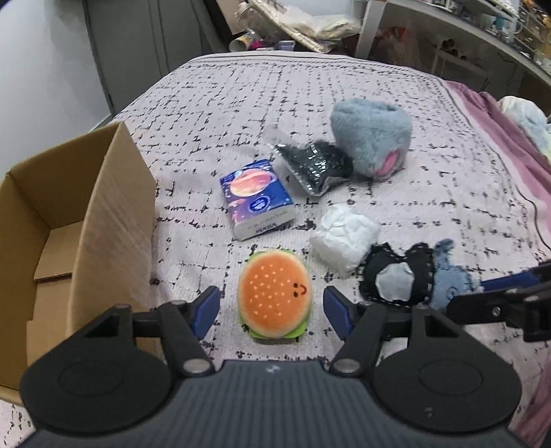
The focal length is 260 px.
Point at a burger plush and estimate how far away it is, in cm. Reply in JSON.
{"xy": [274, 301], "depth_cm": 15.5}
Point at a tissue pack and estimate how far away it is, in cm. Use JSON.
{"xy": [257, 198], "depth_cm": 21.0}
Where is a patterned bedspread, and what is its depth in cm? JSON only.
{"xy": [430, 193], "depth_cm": 20.4}
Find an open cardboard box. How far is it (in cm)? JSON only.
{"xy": [114, 221], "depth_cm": 13.2}
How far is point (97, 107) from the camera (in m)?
1.164
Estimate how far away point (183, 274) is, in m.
0.196
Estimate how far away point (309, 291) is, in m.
0.158
